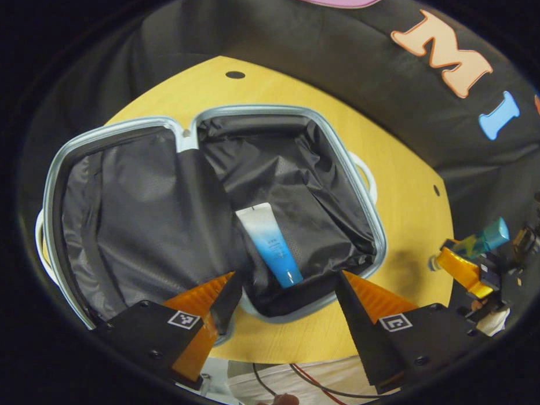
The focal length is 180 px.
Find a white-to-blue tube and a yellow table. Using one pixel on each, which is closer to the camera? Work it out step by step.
White-to-blue tube: at (269, 241), depth ≈ 23.2 cm
Yellow table: at (408, 180), depth ≈ 52.1 cm
Compare the depths: 23.2 < 52.1
Answer: white-to-blue tube
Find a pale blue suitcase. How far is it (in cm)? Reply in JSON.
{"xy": [362, 203], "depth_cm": 28.2}
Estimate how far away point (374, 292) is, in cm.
10.0
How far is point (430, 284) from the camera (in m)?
0.39
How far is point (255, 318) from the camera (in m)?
0.20
